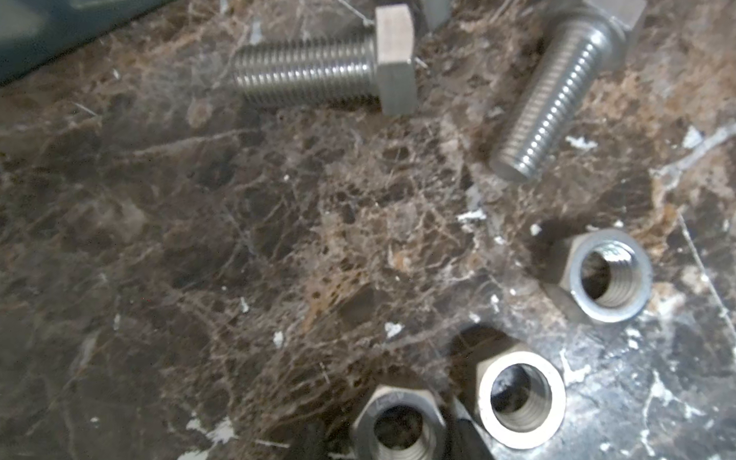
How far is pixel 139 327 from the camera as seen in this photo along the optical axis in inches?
4.04

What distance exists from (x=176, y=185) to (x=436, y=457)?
10.3cm

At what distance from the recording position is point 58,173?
10.8 cm

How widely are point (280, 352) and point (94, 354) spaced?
0.174 ft

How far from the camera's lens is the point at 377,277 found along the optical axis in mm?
102

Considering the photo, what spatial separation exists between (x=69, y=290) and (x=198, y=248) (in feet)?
0.126

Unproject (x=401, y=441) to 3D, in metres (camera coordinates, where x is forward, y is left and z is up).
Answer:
(0.097, -0.010, -0.057)

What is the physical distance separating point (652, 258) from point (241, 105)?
0.134 meters

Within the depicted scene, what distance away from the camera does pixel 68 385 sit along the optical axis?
0.101m

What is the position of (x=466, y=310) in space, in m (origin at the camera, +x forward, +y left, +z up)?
(0.101, -0.029, -0.023)

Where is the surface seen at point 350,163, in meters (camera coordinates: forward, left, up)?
(0.107, 0.005, 0.019)

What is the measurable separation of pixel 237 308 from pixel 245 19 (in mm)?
84

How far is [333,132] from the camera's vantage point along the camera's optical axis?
0.108 meters

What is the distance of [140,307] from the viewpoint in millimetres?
103

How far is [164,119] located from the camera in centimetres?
11.0

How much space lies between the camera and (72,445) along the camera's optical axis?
99 mm

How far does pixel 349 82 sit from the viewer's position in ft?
0.307

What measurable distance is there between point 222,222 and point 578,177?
11.0 centimetres
